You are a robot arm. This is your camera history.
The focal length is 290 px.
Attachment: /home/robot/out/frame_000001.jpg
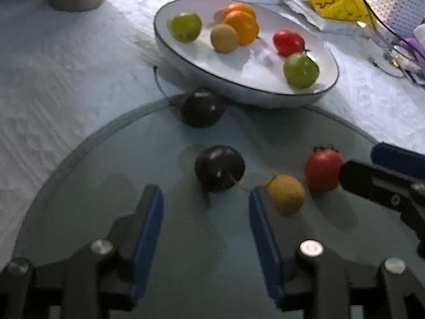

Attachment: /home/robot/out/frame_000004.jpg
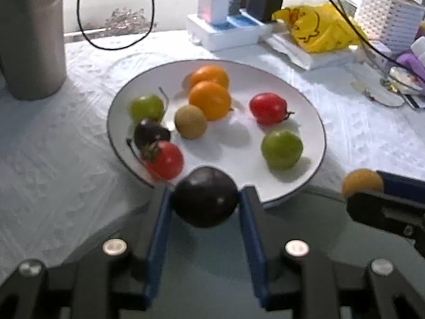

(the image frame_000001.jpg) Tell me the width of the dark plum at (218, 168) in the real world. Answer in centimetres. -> Roughly 2.8 cm.
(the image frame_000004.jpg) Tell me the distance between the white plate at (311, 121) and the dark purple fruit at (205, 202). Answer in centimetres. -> ~16.0 cm
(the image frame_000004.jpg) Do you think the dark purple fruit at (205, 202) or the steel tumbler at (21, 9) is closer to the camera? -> It's the dark purple fruit.
